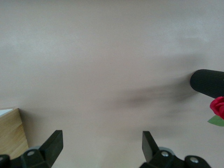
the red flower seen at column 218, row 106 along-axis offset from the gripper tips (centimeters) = 10.9
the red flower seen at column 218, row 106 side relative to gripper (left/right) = right
